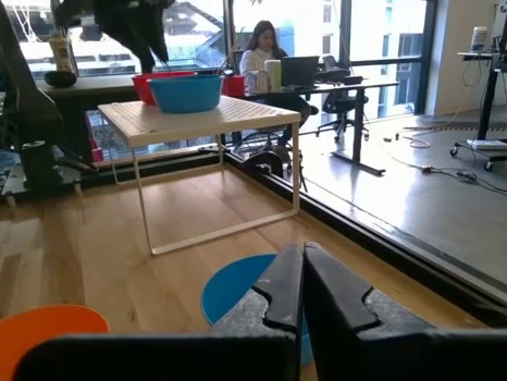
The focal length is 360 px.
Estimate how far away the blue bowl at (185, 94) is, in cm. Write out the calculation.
Physical size: about 9.9 cm
Edge pixels: (152, 94), (220, 94)
Apparent size = 220 - 152 = 68 px
Distance = focal length * physical size / apparent size = 360 * 9.9 / 68 = 52.4 cm
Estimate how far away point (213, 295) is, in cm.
31.8
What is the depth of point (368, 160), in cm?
330.1
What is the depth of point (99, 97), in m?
1.089
